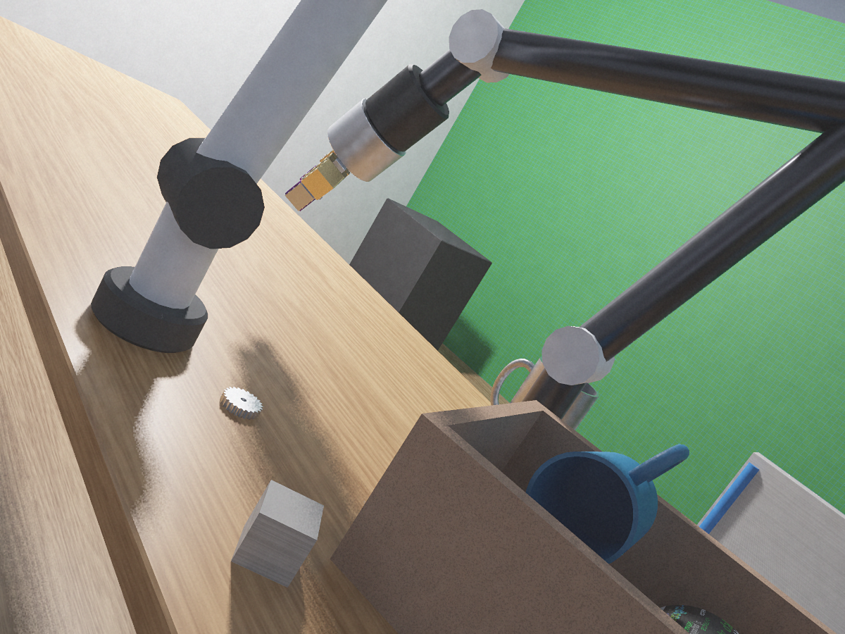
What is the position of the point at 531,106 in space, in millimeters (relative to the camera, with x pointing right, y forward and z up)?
(676, 4332, 1302)

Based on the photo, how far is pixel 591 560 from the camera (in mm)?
379

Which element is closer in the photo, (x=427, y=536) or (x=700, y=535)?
(x=427, y=536)

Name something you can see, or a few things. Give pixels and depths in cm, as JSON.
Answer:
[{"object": "gear", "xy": [241, 403], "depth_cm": 56.7}]

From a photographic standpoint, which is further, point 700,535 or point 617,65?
point 617,65

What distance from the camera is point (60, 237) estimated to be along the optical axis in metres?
0.682

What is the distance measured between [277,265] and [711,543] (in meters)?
0.673

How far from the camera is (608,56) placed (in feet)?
2.083

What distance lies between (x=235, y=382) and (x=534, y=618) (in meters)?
0.333

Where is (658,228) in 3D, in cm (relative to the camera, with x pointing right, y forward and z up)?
(124.7, 371.4, 46.8)

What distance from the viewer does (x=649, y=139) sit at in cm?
382.3

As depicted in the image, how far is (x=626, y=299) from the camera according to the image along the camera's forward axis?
0.621 m

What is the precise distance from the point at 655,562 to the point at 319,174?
492 mm

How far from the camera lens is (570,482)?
0.532 m

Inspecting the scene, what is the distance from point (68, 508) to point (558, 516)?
1.398m

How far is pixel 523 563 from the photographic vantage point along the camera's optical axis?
1.301 feet

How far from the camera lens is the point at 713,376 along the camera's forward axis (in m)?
3.424

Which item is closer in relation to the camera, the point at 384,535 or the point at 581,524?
the point at 384,535
